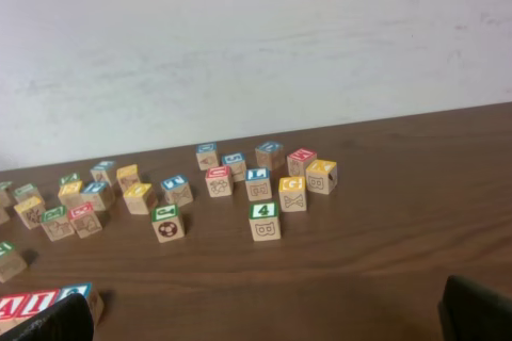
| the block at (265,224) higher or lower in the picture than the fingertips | higher |
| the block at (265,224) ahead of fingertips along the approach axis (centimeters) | 25 |
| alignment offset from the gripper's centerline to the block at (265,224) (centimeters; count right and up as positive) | [1, -11] |
